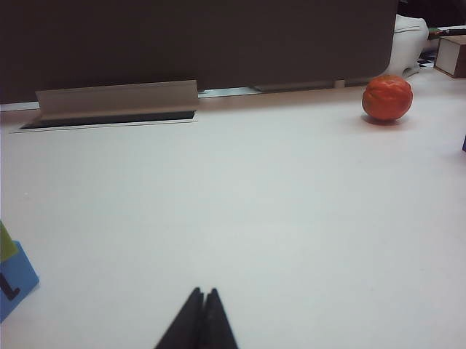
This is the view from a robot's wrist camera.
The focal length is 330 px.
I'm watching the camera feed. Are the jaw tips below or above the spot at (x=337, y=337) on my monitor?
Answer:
The jaw tips appear above the spot at (x=337, y=337) in the picture.
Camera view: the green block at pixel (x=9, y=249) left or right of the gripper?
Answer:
That's left.
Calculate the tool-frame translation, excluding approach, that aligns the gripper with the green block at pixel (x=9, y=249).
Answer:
It's 18.2 cm to the left and 11.5 cm down.
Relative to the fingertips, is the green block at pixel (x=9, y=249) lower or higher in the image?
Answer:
The green block at pixel (x=9, y=249) is higher in the image.
